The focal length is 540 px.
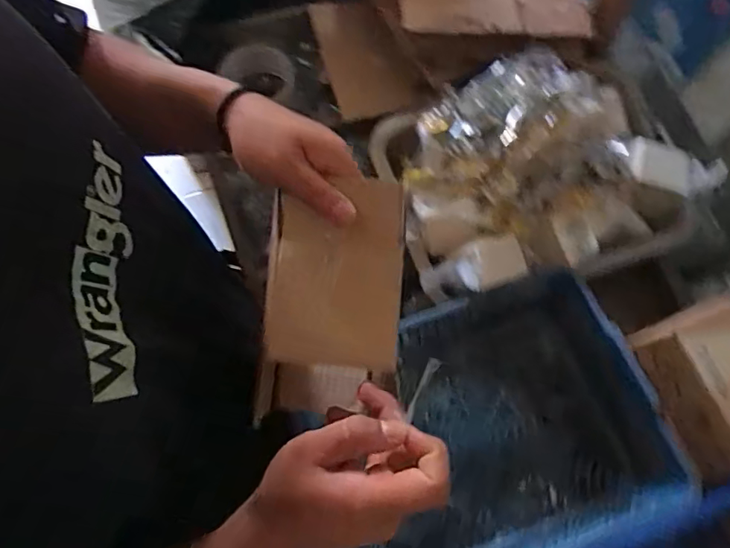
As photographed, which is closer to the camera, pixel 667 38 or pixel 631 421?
pixel 631 421

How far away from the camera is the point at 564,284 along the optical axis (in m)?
0.533

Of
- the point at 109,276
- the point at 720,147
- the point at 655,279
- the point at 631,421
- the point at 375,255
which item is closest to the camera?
the point at 109,276

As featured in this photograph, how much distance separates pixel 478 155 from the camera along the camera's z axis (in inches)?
20.42

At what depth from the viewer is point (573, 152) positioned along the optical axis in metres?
0.549

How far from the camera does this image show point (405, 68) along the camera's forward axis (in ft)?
2.094

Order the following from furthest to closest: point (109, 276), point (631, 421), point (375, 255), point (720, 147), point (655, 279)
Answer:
point (655, 279) → point (720, 147) → point (631, 421) → point (375, 255) → point (109, 276)

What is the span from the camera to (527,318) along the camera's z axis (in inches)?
22.55

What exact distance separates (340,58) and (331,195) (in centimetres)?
38.3

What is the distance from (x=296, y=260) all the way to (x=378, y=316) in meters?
0.064

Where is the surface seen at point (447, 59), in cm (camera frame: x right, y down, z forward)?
(9.5, -24.7, 62.3)

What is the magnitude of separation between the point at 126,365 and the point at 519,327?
1.389 feet

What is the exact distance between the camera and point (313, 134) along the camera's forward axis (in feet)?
1.084

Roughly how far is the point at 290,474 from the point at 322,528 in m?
0.031

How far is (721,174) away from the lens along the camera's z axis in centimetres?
55.4

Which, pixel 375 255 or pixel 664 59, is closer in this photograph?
pixel 375 255

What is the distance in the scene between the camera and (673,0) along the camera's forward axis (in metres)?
0.559

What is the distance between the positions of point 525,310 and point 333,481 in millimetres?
353

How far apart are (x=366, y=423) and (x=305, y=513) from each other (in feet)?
0.179

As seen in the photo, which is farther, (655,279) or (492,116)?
(655,279)

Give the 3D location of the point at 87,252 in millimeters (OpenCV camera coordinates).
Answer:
(-133, -10, 260)

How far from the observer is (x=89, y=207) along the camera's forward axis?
0.259 m

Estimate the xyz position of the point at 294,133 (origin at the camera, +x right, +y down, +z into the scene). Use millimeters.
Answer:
(-43, -85, 329)
